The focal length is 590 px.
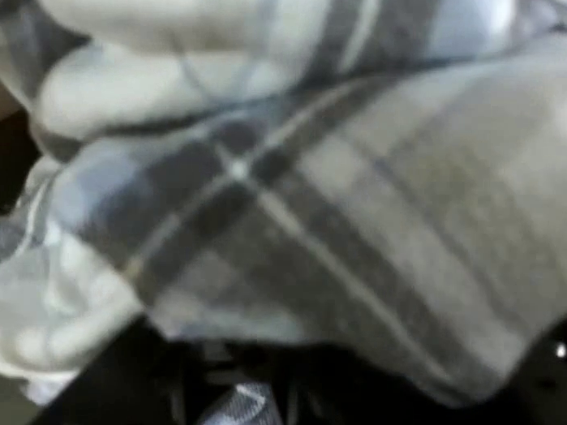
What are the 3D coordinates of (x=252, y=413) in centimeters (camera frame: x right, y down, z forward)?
(-0.6, 4.1, 12.2)

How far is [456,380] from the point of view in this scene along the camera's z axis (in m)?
0.08

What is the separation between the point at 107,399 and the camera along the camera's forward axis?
0.09m

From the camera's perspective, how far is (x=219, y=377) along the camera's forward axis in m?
0.10

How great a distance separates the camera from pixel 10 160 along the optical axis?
20.9 cm

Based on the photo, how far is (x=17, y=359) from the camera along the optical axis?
0.12 metres

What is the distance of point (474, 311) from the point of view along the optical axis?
0.243 ft

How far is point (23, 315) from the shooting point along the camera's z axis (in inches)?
4.80

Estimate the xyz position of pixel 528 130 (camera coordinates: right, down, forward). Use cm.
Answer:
(3.0, -1.0, 7.4)

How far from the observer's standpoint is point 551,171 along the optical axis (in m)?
0.07

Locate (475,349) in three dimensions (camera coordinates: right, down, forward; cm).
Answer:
(2.4, 1.7, 7.5)

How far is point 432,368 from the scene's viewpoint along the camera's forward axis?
7.6 cm
